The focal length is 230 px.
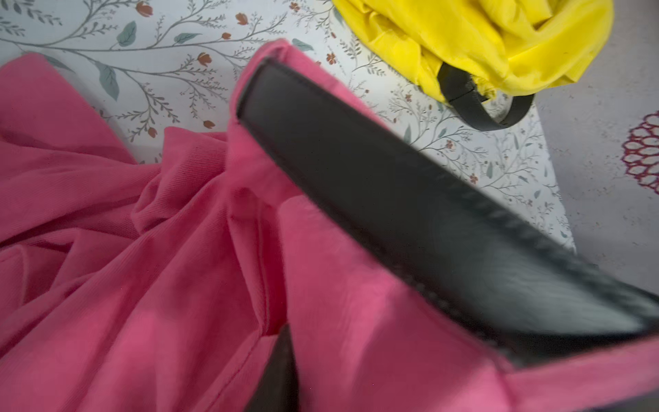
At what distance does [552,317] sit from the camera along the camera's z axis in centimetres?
4.7

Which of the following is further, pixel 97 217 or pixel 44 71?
pixel 44 71

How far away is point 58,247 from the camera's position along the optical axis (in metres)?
0.167

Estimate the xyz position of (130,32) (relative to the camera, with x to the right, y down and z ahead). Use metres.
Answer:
(-0.195, -0.171, 0.245)

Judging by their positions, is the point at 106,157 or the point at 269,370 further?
the point at 106,157

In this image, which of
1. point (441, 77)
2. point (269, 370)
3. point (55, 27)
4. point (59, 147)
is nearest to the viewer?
point (269, 370)

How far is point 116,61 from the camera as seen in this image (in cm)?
23.8

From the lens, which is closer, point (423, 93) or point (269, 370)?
point (269, 370)

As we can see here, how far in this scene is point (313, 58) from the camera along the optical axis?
1.029 feet

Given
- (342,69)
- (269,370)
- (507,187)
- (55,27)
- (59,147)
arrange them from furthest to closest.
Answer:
(507,187), (342,69), (55,27), (59,147), (269,370)

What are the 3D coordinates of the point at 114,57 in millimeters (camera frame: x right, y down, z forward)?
(-205, -141, 238)

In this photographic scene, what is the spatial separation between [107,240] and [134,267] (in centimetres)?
4.7

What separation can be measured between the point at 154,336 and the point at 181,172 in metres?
0.098

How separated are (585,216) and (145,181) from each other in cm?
80.8

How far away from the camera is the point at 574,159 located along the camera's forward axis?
1.674 ft

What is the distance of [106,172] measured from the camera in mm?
184

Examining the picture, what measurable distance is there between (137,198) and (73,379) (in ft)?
0.380

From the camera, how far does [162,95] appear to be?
249 millimetres

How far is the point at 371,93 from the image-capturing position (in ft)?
1.117

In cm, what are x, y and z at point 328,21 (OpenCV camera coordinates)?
(2.1, -24.3, 32.8)

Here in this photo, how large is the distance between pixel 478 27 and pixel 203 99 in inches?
14.50

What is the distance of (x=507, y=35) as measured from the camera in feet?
1.035

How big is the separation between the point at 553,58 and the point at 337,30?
0.319m
